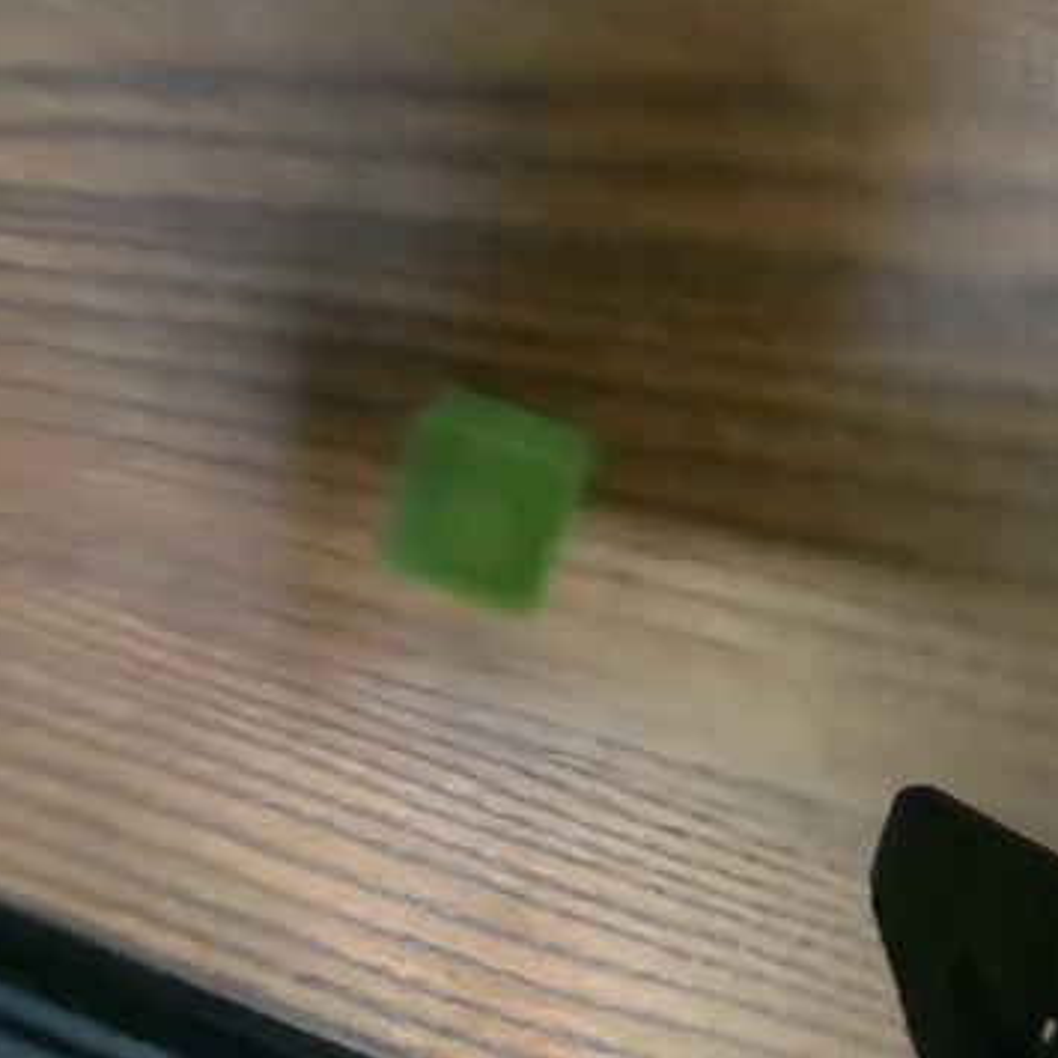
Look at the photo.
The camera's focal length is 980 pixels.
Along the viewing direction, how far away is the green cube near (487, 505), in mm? 144 mm
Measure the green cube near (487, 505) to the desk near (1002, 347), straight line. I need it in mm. 81 mm
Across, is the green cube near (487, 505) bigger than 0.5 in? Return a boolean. True
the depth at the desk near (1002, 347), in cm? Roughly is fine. 15 cm
